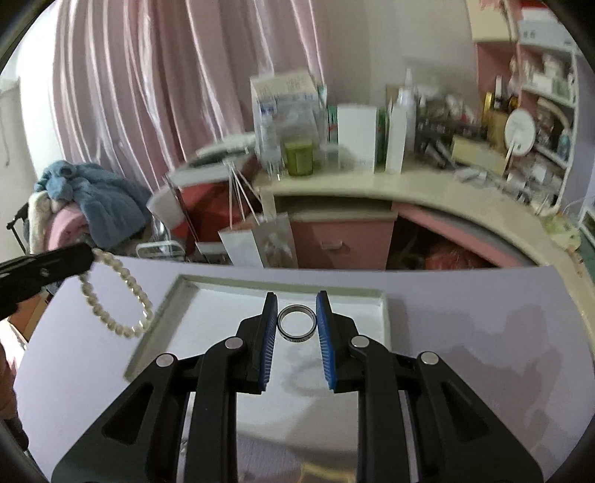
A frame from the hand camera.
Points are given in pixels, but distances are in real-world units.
What distance is there between the spot at pixel (468,180) and the spot at pixel (348,109)? -> 43.0 cm
Can you tell if the spot at pixel (218,105) is closer to the camera than the spot at pixel (260,378)? -> nope
How far off is the spot at pixel (208,195) from the spot at pixel (260,378)? -> 71.0 cm
I'm wondering how far the spot at pixel (438,363) is from the spot at pixel (288,256). -> 63.4 cm
Tell me how far into the scene the spot at pixel (348,109) sits, measured from the camera. -> 52.4 cm
The spot at pixel (468,180) — depth? -> 55.1 cm
